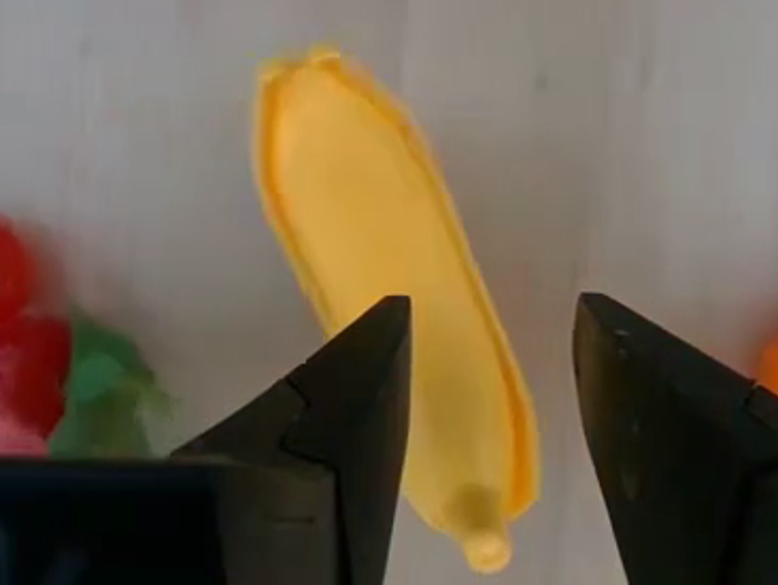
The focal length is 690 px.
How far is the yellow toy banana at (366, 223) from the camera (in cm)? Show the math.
Actual span: about 8.7 cm
Edge pixels: (286, 61), (513, 519)
Span in pixels = sqrt((513 - 286)^2 + (519 - 61)^2) = 511 px
Depth = focal length * actual span / span in pixels = 690 * 8.7 / 511 = 11.7 cm
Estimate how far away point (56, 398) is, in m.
0.128
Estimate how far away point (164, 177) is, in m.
0.150
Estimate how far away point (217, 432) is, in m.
0.064
